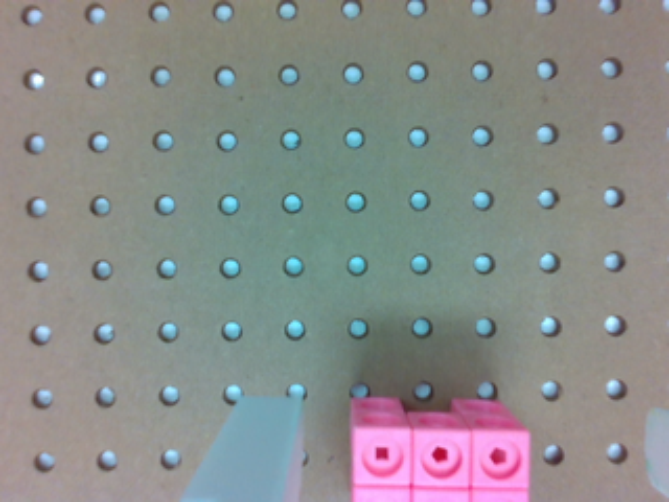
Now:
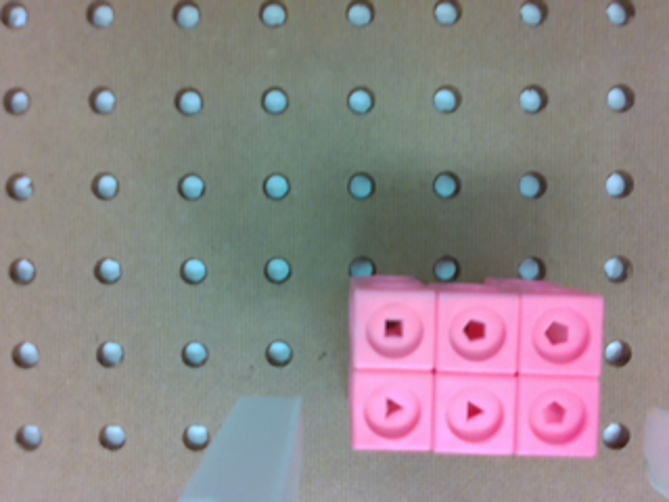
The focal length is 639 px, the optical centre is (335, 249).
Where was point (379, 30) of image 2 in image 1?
[369, 215]
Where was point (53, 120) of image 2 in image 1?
[127, 284]
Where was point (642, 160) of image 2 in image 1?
[568, 308]
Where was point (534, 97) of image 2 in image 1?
[485, 261]
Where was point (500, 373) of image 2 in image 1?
[458, 487]
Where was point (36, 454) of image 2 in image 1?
out of view
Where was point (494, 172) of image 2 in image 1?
[457, 318]
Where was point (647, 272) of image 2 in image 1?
[573, 392]
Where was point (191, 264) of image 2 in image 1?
[230, 389]
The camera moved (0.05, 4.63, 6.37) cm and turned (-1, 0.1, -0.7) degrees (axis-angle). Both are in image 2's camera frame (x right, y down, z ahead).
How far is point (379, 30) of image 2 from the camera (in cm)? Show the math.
Same point in image 1: (369, 215)
Lens distortion: small
Without the rotation = (369, 215) rotated by (1, -0.1, 0.7) degrees = (368, 204)
Disparity in y = 204 - 30 = 174 px
Pixels from centre = 204 - 249 = -45 px
Depth = (focal length × move down - pixels from centre × move ahead) / disparity = (639 × 4.63 - (-45) × 6.37) / 174 = (2958.57 - (-286.65)) / 174 = 3245.22 / 174 = 18.7 cm
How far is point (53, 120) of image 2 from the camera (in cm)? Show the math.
Same point in image 1: (127, 284)
Lens distortion: small
Without the rotation = (127, 284) rotated by (1, -0.1, 0.7) degrees = (126, 270)
Disparity in y = 270 - 120 = 150 px
Pixels from centre = 270 - 249 = 21 px
Depth = (focal length × move down - pixels from centre × move ahead) / disparity = (639 × 4.63 - 21 × 6.37) / 150 = (2958.57 - 133.77) / 150 = 2824.8 / 150 = 18.8 cm
